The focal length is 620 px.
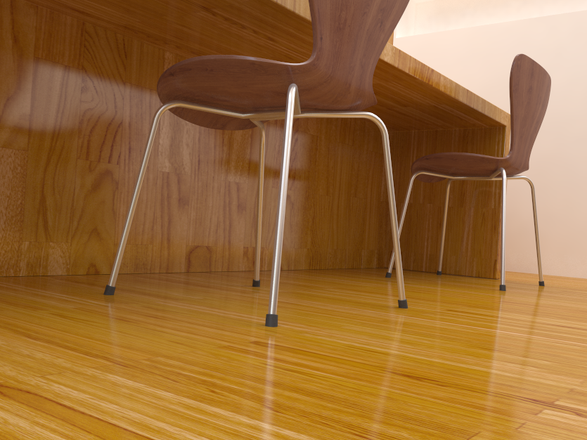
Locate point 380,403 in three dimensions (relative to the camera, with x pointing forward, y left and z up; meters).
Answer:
(0.50, -0.07, -0.15)

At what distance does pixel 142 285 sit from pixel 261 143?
1.28 ft

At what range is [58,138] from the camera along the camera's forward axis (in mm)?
1317

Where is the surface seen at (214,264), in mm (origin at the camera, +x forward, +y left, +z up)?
(1729, 222, -125)

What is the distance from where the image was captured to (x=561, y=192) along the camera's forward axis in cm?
290

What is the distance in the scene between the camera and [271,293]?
0.86m

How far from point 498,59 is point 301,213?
1.62 metres

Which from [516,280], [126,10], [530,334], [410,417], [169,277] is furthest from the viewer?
[516,280]

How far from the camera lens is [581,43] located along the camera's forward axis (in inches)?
114

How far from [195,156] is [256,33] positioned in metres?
0.41

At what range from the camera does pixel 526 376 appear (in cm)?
65

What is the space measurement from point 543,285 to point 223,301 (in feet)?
4.58

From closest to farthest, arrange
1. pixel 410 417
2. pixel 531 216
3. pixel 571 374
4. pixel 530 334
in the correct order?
1. pixel 410 417
2. pixel 571 374
3. pixel 530 334
4. pixel 531 216

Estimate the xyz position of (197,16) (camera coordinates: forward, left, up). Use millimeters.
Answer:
(1277, 197, 418)

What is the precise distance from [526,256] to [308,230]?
1372 millimetres

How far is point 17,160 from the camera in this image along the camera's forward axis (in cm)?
124

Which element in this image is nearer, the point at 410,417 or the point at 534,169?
the point at 410,417

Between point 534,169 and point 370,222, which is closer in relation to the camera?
point 370,222

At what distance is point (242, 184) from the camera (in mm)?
1810

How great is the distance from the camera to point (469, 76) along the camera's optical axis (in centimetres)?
318

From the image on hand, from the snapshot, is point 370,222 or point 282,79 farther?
point 370,222

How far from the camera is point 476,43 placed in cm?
317

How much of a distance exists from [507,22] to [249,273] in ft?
6.79
